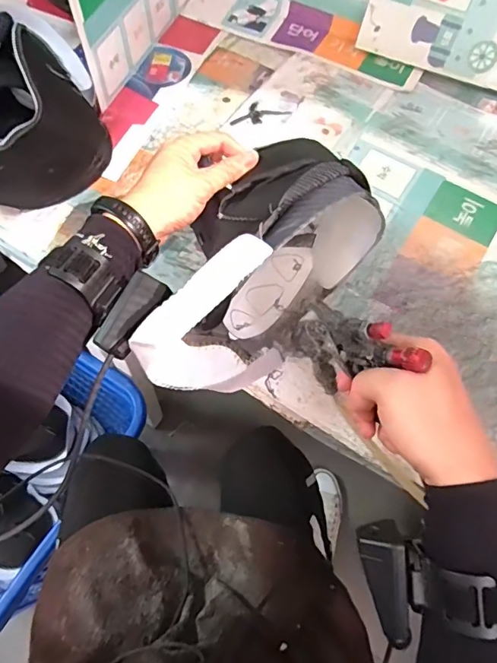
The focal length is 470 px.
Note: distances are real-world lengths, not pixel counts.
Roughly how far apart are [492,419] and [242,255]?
1.023 ft

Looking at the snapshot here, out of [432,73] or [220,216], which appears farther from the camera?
[432,73]

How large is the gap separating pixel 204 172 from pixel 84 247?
132mm

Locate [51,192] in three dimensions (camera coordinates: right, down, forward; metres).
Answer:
(-0.228, -0.160, 0.545)

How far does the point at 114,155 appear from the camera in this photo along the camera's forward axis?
613 mm

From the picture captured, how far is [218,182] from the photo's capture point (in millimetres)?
437

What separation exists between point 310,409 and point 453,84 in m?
0.58

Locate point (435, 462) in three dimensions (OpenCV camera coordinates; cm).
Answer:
(11.5, 8.1, 29.1)

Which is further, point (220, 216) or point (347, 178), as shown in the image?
point (220, 216)

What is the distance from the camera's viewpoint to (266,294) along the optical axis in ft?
1.64

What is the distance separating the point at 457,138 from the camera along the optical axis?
65.0 cm

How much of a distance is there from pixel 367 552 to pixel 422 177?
483 millimetres

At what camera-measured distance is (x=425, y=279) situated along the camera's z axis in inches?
21.28

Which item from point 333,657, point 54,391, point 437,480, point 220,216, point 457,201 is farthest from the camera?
point 457,201

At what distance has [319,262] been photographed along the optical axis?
52.2 centimetres

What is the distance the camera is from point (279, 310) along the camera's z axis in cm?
50.1

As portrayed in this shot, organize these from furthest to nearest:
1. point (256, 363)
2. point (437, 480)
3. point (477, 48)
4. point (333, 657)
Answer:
1. point (477, 48)
2. point (333, 657)
3. point (256, 363)
4. point (437, 480)

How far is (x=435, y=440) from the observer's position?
290mm

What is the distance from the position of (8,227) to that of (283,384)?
37.5cm

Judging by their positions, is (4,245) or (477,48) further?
(477,48)

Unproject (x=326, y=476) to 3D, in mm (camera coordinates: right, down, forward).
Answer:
(188, 348, 1134)

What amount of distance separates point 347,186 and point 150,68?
46.8 centimetres

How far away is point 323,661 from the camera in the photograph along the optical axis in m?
0.53
